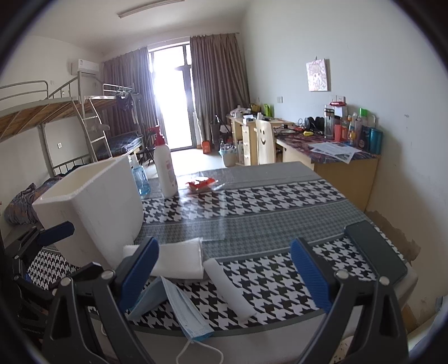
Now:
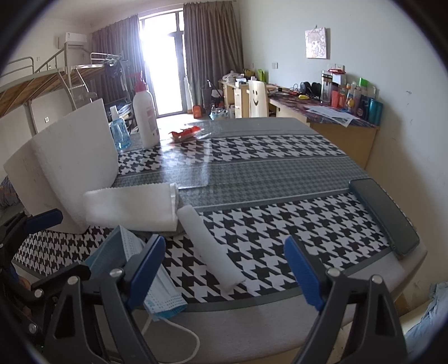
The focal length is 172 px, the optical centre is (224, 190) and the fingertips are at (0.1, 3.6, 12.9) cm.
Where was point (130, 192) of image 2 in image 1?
[166, 249]
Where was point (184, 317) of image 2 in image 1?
[212, 340]
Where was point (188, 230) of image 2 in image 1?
[212, 277]
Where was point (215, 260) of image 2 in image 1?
[233, 300]
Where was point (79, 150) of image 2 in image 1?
[112, 206]
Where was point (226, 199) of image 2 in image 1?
[241, 251]
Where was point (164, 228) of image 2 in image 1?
[193, 277]
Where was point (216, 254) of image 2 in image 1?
[234, 295]
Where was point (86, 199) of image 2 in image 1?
[126, 252]
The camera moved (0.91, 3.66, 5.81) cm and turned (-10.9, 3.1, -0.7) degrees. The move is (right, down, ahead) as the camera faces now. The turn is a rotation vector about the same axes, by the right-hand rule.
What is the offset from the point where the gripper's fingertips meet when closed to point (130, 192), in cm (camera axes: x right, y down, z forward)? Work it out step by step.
Match in image 1: (166, 249)
Lens distortion: too large to triangulate
Estimated depth ≈ 17.1 cm
Right of the camera ≈ -10.4 cm
Down from the camera ≈ 0.2 cm
From the fingertips = (right, down, depth) − fingertips = (-10.4, 0.2, 17.1) − (0.1, 3.6, 12.9) = (-10.5, -3.4, 4.2) cm
Between the fingers? no
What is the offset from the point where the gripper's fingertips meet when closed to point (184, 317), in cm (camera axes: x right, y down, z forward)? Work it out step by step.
Match in image 1: (212, 340)
Lens distortion: too large to triangulate
Estimated depth ≈ 11.9 cm
Right of the camera ≈ -3.5 cm
Down from the camera ≈ 11.2 cm
From the fingertips = (right, down, depth) − fingertips = (-3.5, 11.2, 11.9) − (0.1, 3.6, 12.9) = (-3.6, 7.6, -1.0) cm
Between the fingers? no
